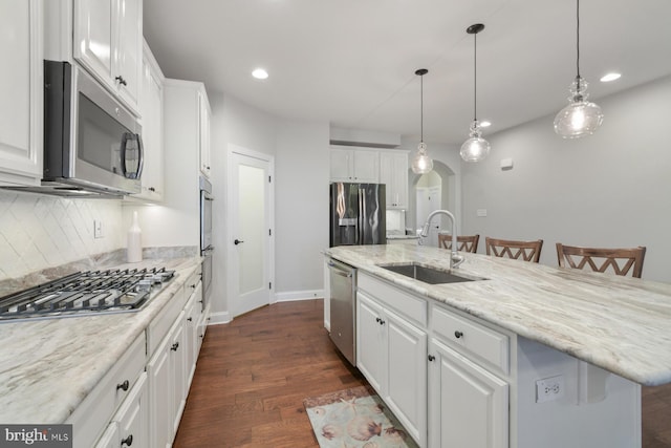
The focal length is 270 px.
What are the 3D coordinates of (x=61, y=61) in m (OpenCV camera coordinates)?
(-0.98, -0.58, 0.98)

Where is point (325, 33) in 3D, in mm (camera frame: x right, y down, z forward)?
(-83, -1581, 2273)

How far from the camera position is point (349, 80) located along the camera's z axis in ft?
10.1

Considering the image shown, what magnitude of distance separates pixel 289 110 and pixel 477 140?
250 centimetres

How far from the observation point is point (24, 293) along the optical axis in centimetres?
119

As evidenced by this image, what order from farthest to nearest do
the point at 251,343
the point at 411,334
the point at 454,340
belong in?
the point at 251,343 > the point at 411,334 > the point at 454,340

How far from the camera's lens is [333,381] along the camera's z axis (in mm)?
2129

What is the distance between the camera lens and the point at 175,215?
2.47 meters

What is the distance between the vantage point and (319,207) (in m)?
4.35

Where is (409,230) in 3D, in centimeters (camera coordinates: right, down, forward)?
(148, 13, 551)

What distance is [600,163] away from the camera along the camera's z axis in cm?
362

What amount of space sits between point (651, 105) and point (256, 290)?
5.29m

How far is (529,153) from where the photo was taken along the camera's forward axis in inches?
178

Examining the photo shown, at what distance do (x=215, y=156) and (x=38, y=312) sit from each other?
2624 millimetres

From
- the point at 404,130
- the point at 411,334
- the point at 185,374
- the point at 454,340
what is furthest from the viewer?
the point at 404,130

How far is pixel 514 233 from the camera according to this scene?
15.8 feet

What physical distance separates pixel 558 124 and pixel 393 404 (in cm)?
232

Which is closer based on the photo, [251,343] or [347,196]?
[251,343]

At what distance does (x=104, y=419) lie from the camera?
736 millimetres

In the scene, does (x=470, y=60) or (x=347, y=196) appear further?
(x=347, y=196)

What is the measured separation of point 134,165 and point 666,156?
5035 millimetres

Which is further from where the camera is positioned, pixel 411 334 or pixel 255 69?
pixel 255 69

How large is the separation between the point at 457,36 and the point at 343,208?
2566 millimetres
